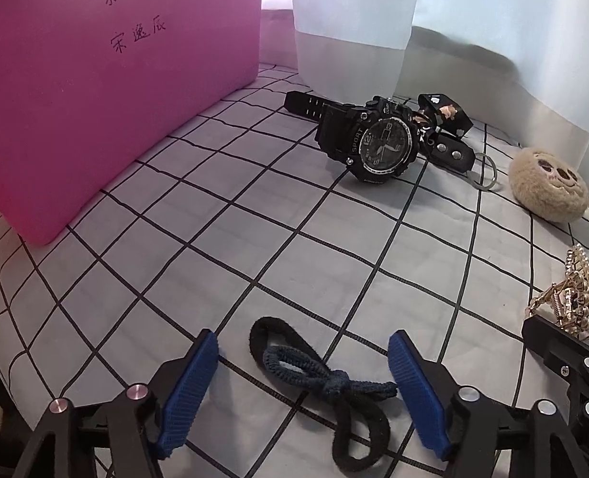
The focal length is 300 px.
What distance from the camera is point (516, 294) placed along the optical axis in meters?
0.13

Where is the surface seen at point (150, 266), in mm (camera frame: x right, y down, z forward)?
(-78, 14, 146)

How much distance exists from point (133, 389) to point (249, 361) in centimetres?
5.6

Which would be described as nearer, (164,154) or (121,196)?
(121,196)

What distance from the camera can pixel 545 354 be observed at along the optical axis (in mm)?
93

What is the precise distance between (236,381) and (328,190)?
0.12m

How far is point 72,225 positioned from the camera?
0.17 meters

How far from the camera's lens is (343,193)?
0.18 metres

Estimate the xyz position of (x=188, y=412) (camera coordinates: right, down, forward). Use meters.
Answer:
(-0.034, 0.054, 0.076)

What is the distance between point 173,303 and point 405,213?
139 millimetres

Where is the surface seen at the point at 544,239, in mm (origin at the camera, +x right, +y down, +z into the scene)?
(180, -3, 155)

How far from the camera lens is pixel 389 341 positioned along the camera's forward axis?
0.360 ft

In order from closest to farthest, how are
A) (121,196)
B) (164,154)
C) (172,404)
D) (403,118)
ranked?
(172,404) < (403,118) < (121,196) < (164,154)

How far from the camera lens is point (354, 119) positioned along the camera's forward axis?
0.15 meters

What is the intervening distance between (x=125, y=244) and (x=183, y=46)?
0.16m

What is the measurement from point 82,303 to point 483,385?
210mm

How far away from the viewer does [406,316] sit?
12.6 centimetres

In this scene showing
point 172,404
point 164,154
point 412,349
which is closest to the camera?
point 172,404

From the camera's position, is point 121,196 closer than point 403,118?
No

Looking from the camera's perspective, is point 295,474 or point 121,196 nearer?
point 295,474

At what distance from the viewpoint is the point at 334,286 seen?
0.451 ft

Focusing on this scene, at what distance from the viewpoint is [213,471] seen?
8.3 centimetres

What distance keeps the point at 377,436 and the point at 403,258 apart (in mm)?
91
